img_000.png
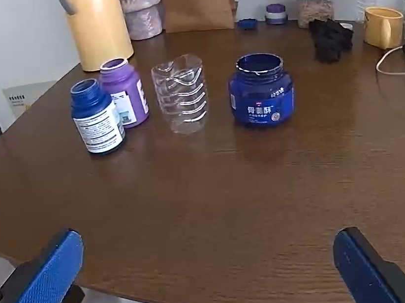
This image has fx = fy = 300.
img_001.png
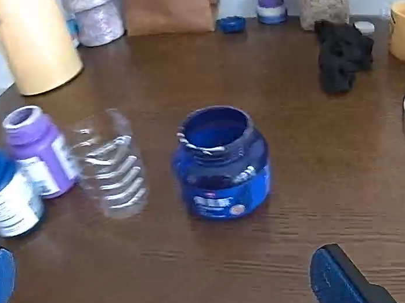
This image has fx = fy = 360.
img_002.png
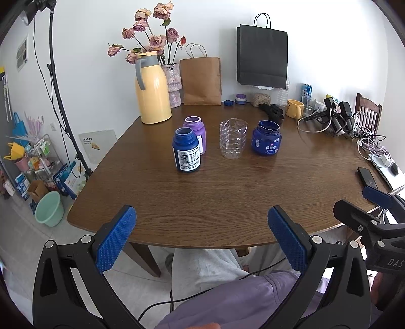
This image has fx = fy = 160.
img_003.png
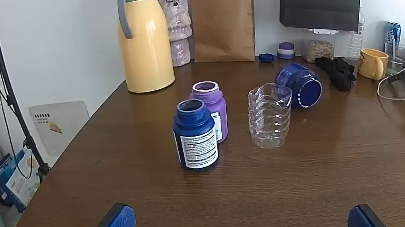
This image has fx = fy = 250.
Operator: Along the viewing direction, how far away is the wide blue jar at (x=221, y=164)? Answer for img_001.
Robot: Around 11.3 inches.
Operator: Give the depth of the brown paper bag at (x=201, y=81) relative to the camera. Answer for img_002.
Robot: The brown paper bag at (x=201, y=81) sits about 29.0 inches away.
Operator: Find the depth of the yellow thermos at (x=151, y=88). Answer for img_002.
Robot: 21.3 inches from the camera.
